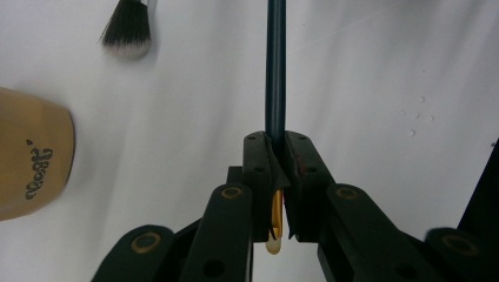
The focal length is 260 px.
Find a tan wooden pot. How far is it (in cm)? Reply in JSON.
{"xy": [28, 154], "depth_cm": 14.0}
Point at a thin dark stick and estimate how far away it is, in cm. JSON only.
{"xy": [277, 71], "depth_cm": 9.9}
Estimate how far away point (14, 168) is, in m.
0.134
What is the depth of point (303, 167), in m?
0.082
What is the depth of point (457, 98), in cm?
16.4
